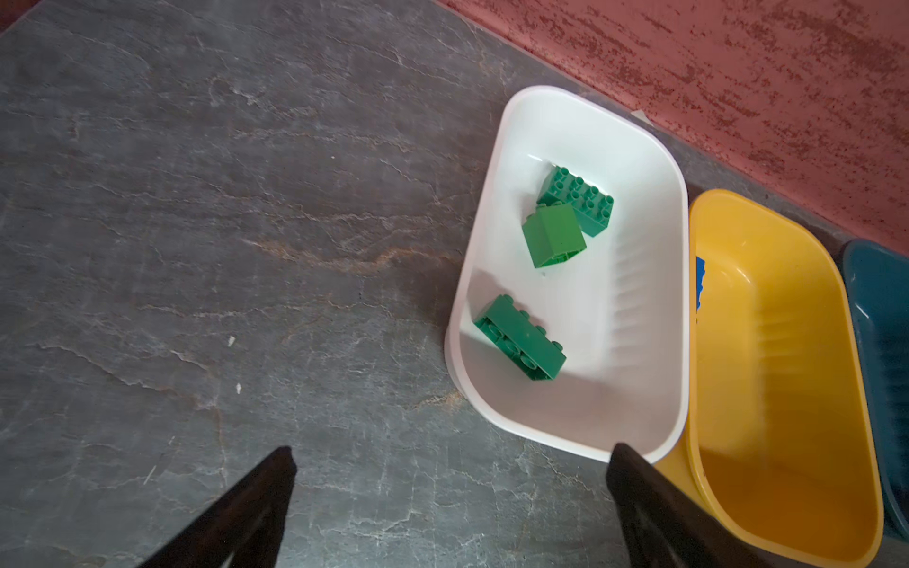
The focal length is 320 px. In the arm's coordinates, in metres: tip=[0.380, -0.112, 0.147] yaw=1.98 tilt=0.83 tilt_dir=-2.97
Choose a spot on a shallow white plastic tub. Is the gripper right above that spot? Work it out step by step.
Shallow white plastic tub: at (607, 302)
Where the gripper would land: (397, 428)
Error right in the picture: about 0.179 m
Error up in the picture: about 0.094 m
Picture right, in the arm's axes = (cos(yaw), sin(yaw)) = (cos(1.98), sin(1.98)) = (-0.398, 0.917)
Picture up, in the arm's axes = (-sin(yaw), cos(yaw)) = (-0.917, -0.398)
Move = error right * picture right + error up * picture up = 0.179 * (-0.398, 0.917) + 0.094 * (-0.917, -0.398) = (-0.157, 0.127) m
Target = tip + move = (0.380, -0.112) + (-0.157, 0.127) = (0.223, 0.015) m
Distance to move = sqrt((-0.157)^2 + 0.127^2) = 0.202 m
Lined up (within 0.02 m)? 0.202 >= 0.02, so no
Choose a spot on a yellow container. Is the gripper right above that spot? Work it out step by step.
Yellow container: at (771, 458)
Where the gripper would land: (397, 428)
Error right in the picture: about 0.321 m
Error up in the picture: about -0.028 m
Picture right, in the arm's axes = (cos(yaw), sin(yaw)) = (cos(1.98), sin(1.98)) = (-0.398, 0.917)
Picture up, in the arm's axes = (-sin(yaw), cos(yaw)) = (-0.917, -0.398)
Move = error right * picture right + error up * picture up = 0.321 * (-0.398, 0.917) + (-0.028) * (-0.917, -0.398) = (-0.102, 0.306) m
Target = tip + move = (0.380, -0.112) + (-0.102, 0.306) = (0.278, 0.194) m
Distance to move = sqrt((-0.102)^2 + 0.306^2) = 0.323 m
Lined up (within 0.02 m)? 0.323 >= 0.02, so no
